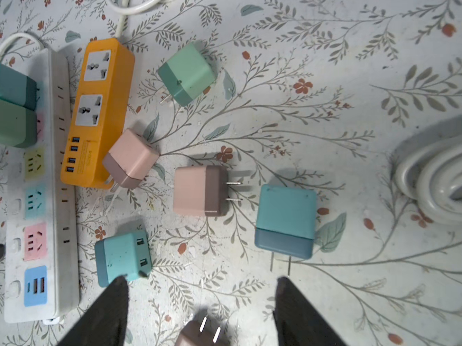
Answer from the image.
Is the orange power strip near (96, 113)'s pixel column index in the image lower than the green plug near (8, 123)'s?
no
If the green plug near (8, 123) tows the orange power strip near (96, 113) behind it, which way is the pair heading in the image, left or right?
left
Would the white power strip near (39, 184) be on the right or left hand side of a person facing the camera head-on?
right
